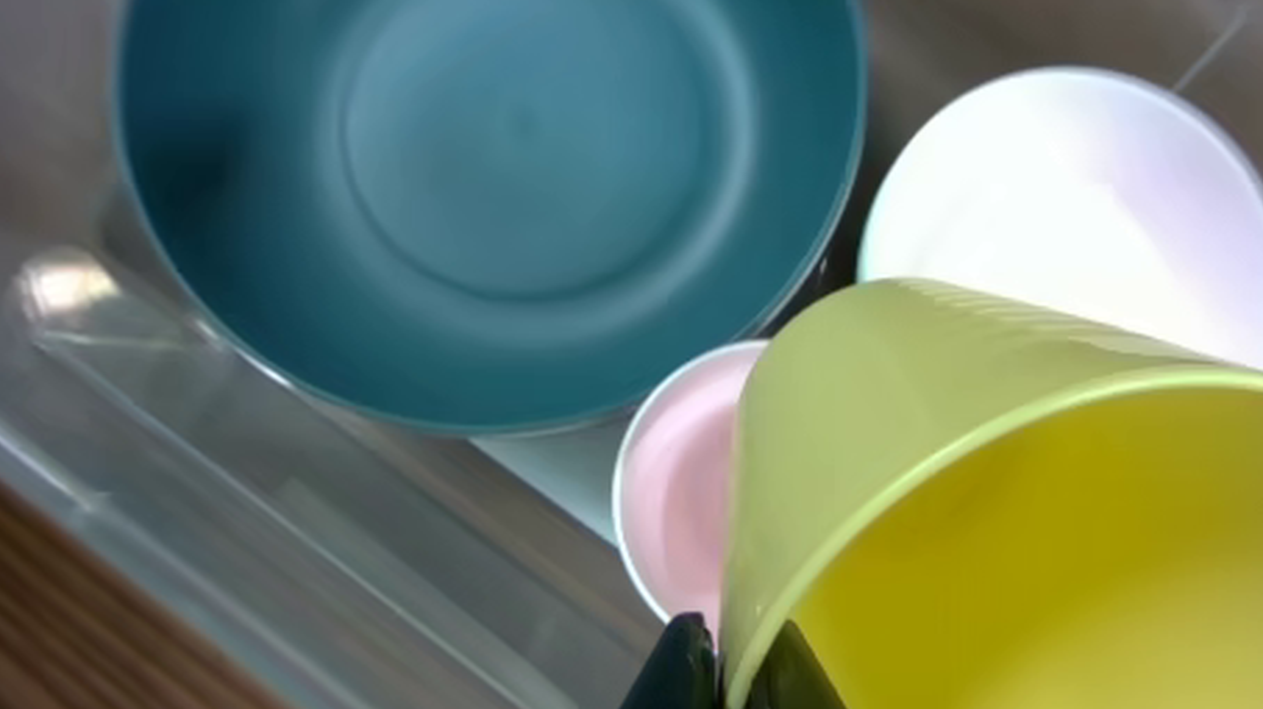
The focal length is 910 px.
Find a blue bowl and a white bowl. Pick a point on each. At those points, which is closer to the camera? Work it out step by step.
Blue bowl: pixel (493, 68), depth ≈ 29.6 cm
White bowl: pixel (1075, 201), depth ≈ 26.1 cm
Comparison: 26.1 < 29.6
Closer: white bowl
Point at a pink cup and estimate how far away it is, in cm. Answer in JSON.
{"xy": [674, 465], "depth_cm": 23.3}
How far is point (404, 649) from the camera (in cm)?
28.8
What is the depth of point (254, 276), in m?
0.249
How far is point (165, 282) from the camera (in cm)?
30.0
